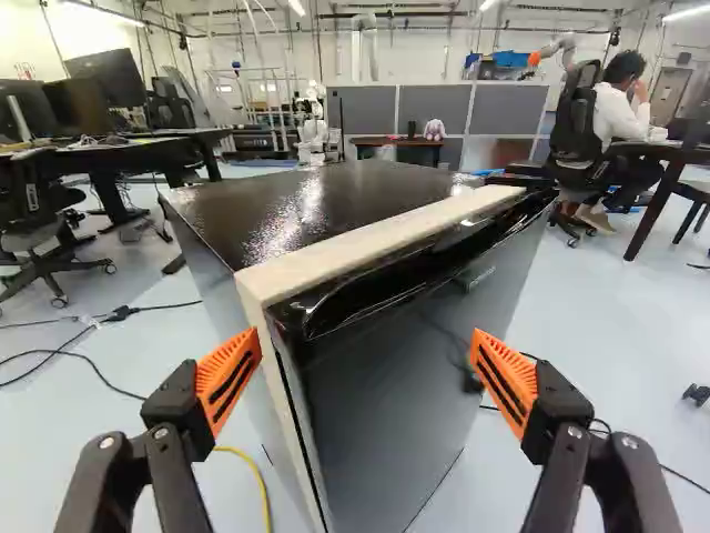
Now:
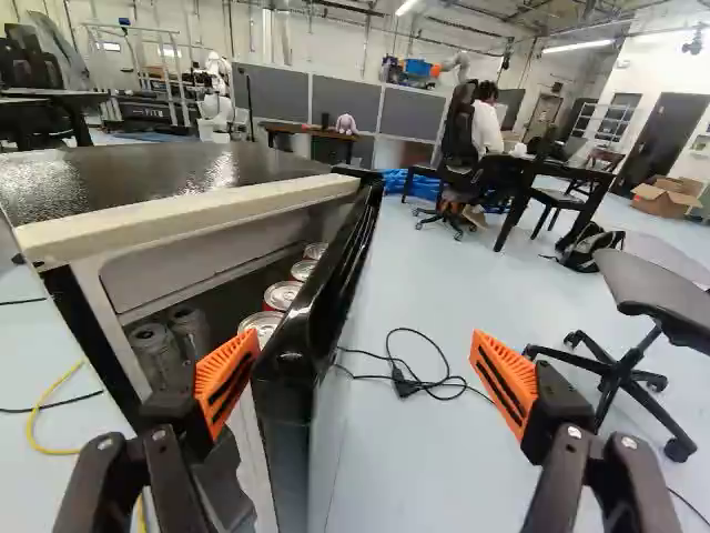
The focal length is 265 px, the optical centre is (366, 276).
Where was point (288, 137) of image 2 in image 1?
[376, 149]
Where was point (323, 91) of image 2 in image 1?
[411, 100]
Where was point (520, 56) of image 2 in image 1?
[633, 28]
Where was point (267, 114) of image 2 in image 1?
[357, 131]
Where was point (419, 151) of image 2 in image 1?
[515, 148]
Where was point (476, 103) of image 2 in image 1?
[598, 87]
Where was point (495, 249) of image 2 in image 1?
[626, 258]
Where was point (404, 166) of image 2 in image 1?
[498, 165]
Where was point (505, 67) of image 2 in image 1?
[614, 43]
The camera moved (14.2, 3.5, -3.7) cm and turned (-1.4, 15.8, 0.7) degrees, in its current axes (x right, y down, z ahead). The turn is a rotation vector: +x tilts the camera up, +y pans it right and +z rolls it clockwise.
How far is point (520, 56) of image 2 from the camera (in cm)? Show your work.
Same point in image 1: (633, 28)
Lens distortion: too large to triangulate
Depth by eye ~ 648.8 cm
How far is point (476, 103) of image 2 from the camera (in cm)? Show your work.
Same point in image 1: (598, 87)
Lens distortion: too large to triangulate
Depth by eye ~ 207.9 cm
